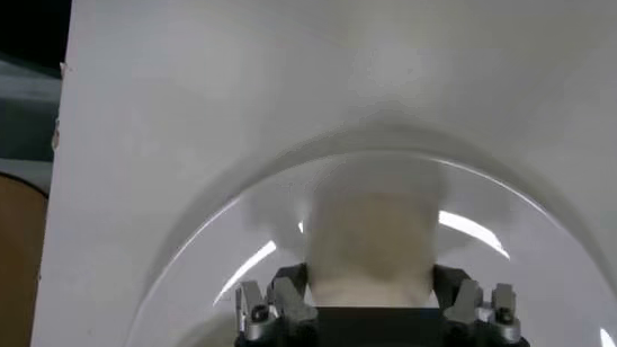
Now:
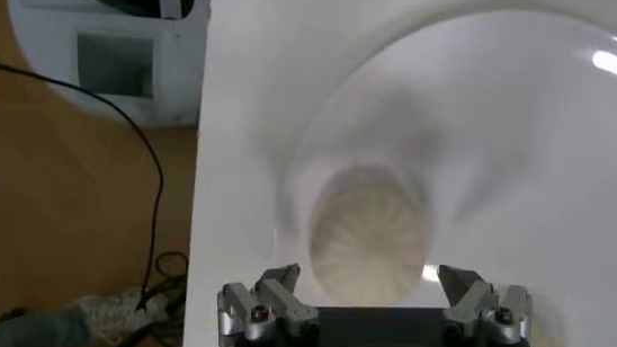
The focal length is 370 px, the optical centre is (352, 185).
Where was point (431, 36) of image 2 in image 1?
[294, 174]
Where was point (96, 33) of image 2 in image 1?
[15, 96]
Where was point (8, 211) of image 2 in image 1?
out of view
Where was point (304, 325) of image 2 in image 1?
on the gripper
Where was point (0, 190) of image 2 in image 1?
out of view
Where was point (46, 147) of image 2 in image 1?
out of view
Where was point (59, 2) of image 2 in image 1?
out of view
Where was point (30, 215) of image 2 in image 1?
out of view
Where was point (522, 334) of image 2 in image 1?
on the gripper
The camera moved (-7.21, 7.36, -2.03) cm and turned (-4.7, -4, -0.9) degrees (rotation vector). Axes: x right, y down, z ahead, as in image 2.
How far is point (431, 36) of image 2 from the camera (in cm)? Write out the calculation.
In image 1: (294, 174)
Lens distortion: small
Without the rotation = (294, 174) rotated by (4.7, 4, 0.9) degrees = (320, 143)
Parallax in x = 320 - 431 = -111 px
Pixels from centre = 320 - 352 = -32 px
Depth = (focal length × move right - pixels from centre × move ahead) / parallax = (370 × (-7.21) - (-32) × (-2.03)) / (-111) = (-2667.7 - 64.96) / (-111) = -2732.66 / (-111) = 24.6 cm
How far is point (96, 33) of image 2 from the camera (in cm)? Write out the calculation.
In image 1: (15, 96)
Lens distortion: small
Without the rotation = (15, 96) rotated by (4.7, 4, 0.9) degrees = (54, 64)
Parallax in x = 54 - 96 = -42 px
Pixels from centre = 54 - 352 = -298 px
Depth = (focal length × move right - pixels from centre × move ahead) / parallax = (370 × (-7.21) - (-298) × (-2.03)) / (-42) = (-2667.7 - 604.94) / (-42) = -3272.64 / (-42) = 77.9 cm
